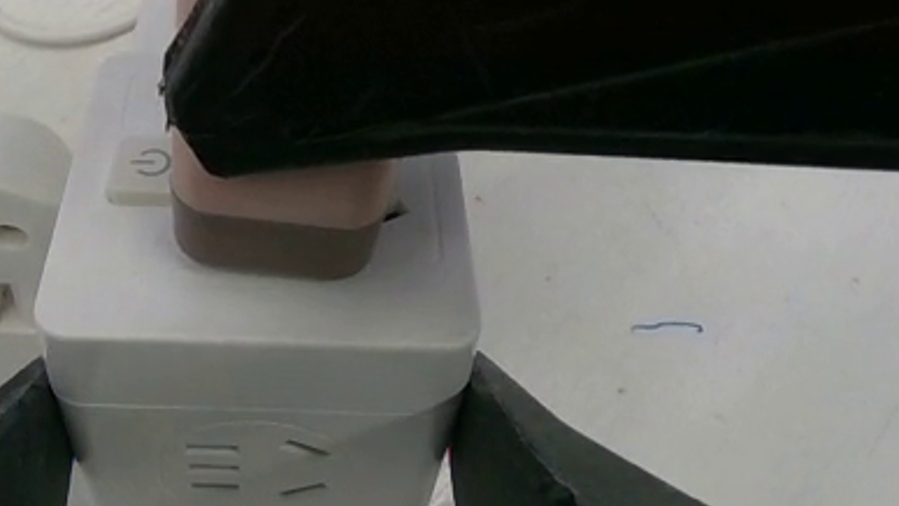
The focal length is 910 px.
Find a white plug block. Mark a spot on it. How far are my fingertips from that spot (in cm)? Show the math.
Where the fingertips would meet: pixel (269, 368), depth ≈ 14.8 cm
White plug block: pixel (249, 402), depth ≈ 12.2 cm
Ahead = object depth − fingertip depth = 12.2 − 14.8 = -2.6 cm
Right of the fingertips ≈ -0.1 cm
Down from the fingertips ≈ 0.0 cm
Straight-line distance = √(ahead² + right² + down²) = √((-2.6)² + (-0.1)² + 0.0²) = 2.6 cm
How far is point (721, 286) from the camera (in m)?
0.270
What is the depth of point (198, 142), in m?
0.092
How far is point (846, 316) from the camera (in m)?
0.279
